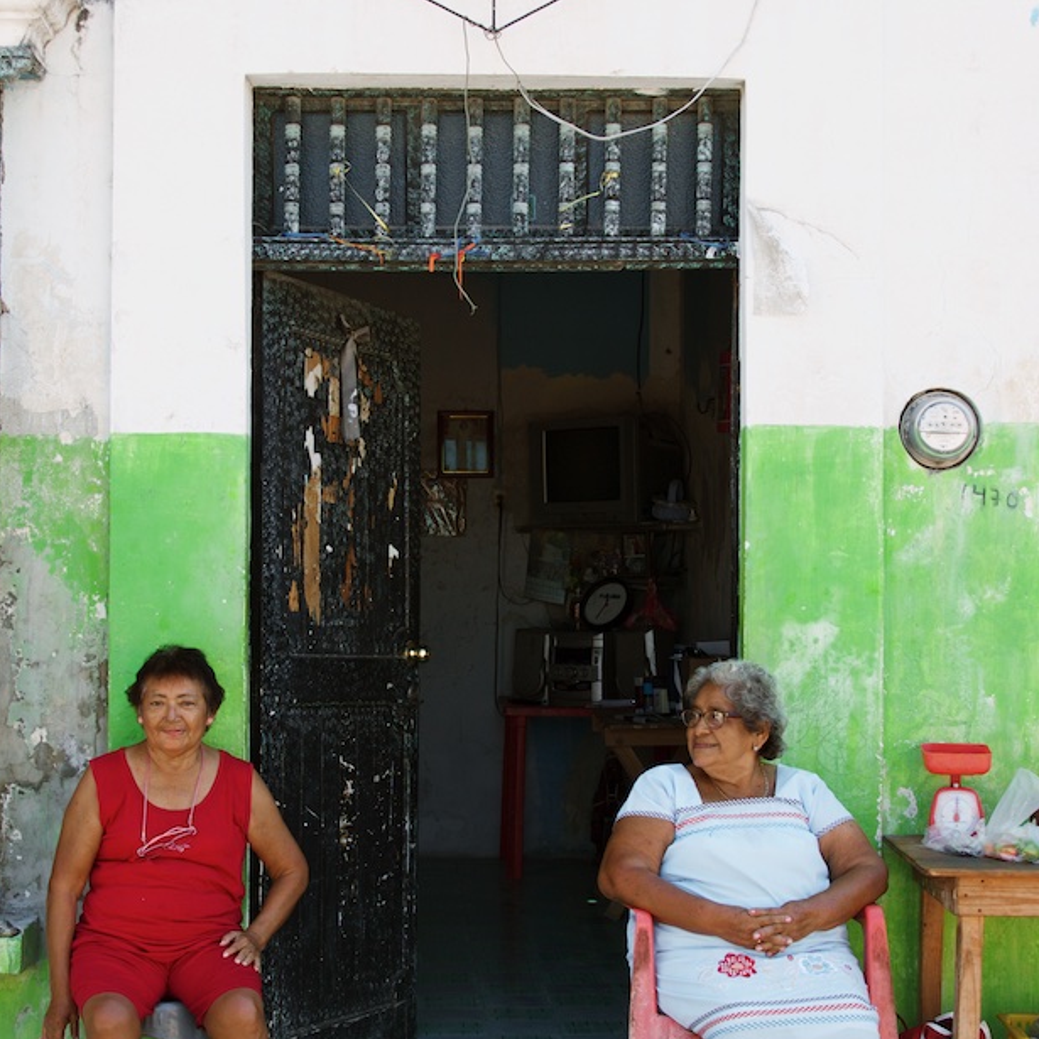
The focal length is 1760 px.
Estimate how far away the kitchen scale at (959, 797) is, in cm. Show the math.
Edge pixels: (947, 742), (947, 835)
Actual size: about 22.5 cm
Size in the image = 835 - 742 = 93 px
Distance from the camera = focal length * actual size / size in the image = 1760 * 22.5 / 93 = 425.8 cm
